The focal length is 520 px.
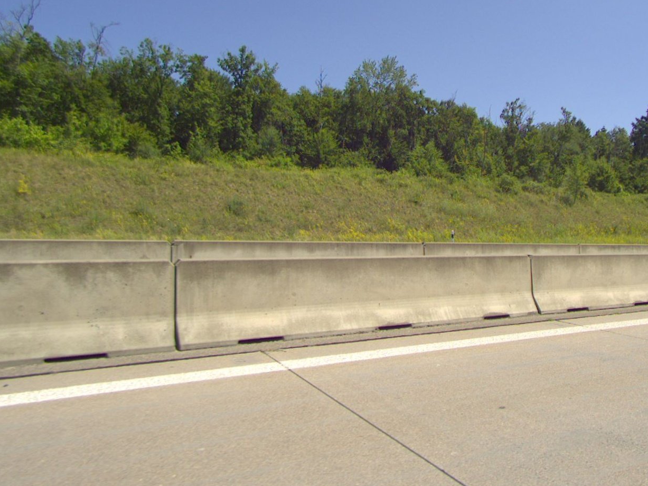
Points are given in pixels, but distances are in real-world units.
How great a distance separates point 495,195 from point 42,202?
35.5m

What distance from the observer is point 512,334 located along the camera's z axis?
22.2ft

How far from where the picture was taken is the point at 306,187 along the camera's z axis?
38272 millimetres

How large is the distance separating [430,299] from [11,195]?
27.7 metres

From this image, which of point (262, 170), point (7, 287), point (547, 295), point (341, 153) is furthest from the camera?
point (341, 153)

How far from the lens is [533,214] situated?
46182mm

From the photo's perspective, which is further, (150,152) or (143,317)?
(150,152)

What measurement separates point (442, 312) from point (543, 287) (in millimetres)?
2438

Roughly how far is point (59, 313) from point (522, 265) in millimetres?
6986

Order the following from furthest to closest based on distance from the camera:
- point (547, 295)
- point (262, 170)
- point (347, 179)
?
point (347, 179), point (262, 170), point (547, 295)

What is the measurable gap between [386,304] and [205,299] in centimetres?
259

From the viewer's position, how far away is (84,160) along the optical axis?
33.2 meters

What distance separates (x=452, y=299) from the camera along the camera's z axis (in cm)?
806

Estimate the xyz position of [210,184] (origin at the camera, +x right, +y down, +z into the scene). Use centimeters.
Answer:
(-740, -372, 3499)

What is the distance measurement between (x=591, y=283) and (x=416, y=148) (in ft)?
215

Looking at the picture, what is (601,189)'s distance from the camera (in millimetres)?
57890

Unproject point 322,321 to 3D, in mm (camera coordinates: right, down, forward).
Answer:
(-11, 995, 6955)

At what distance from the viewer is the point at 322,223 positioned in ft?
114

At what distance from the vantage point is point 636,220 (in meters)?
52.4

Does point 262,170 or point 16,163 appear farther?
point 262,170

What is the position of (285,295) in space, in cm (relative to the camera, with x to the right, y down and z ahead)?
(-49, 65, 688)

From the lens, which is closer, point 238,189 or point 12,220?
point 12,220

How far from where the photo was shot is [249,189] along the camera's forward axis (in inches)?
1410
